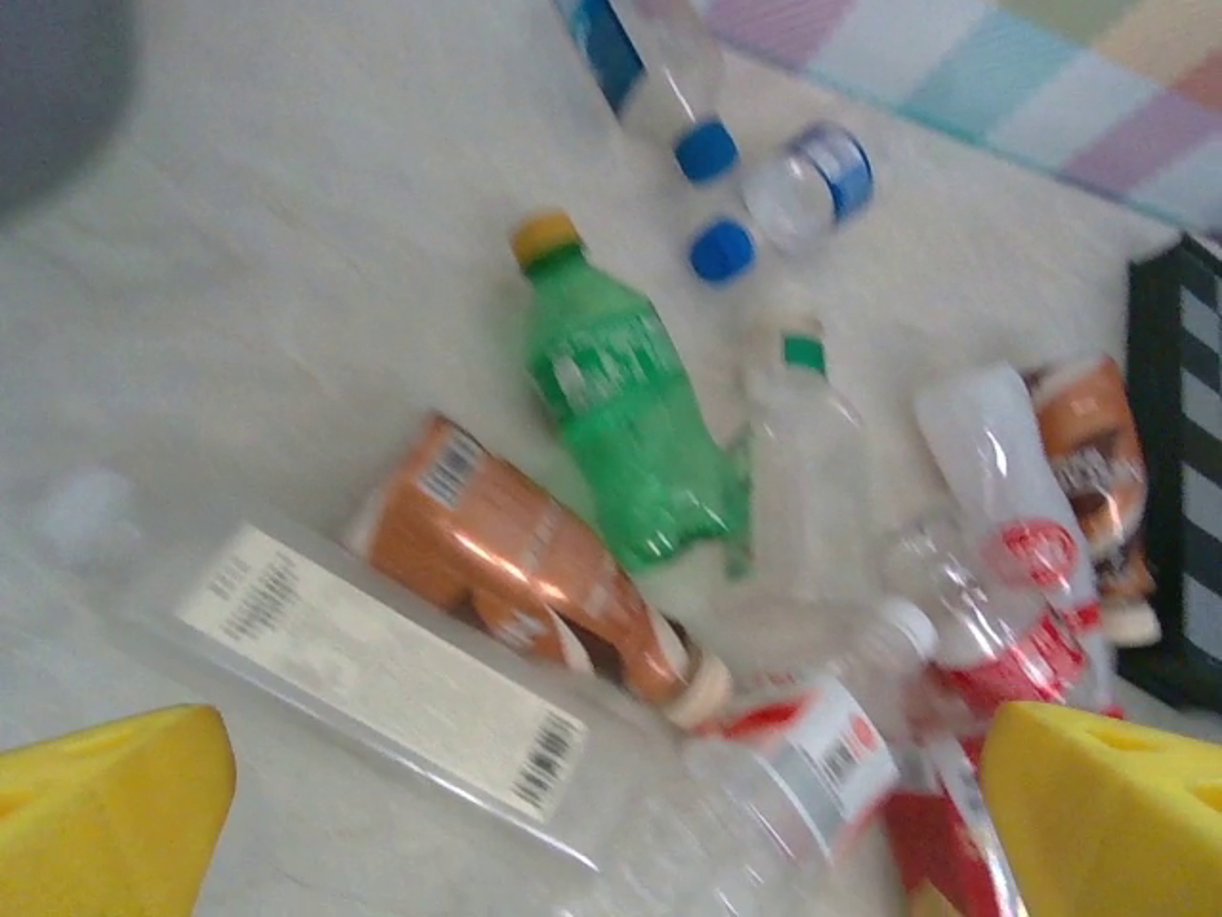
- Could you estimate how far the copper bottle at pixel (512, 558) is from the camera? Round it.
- Maybe 26 cm.
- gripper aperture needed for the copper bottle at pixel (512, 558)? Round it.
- Just about 5 cm.
